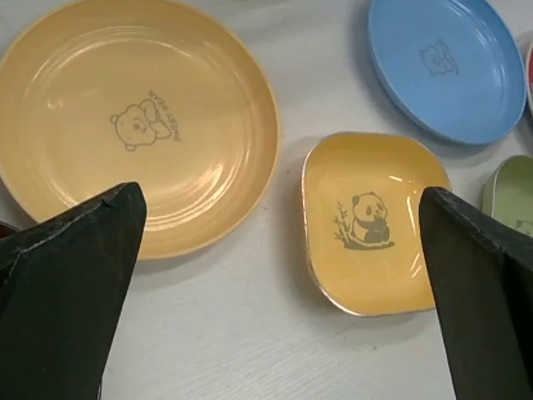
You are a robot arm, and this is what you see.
the blue plate at pixel (x=445, y=54) camera depth (cm) = 53.5
TCP advance needed to reach the orange-yellow plate at pixel (x=122, y=86) (cm) = 18.5
the orange-yellow plate at pixel (x=122, y=86) side relative to gripper (left/right) = left
